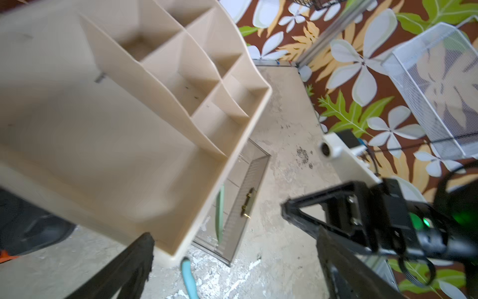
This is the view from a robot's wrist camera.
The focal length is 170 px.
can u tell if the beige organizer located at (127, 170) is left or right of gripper left
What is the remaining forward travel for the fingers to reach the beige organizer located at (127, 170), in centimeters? 5.4
